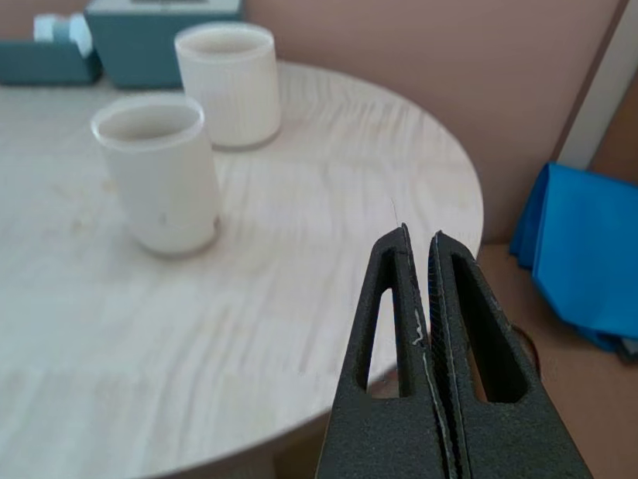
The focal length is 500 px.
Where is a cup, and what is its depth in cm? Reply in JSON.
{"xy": [227, 63], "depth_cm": 45.7}
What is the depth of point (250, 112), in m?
0.493
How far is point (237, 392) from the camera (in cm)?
30.1
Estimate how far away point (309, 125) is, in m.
0.563
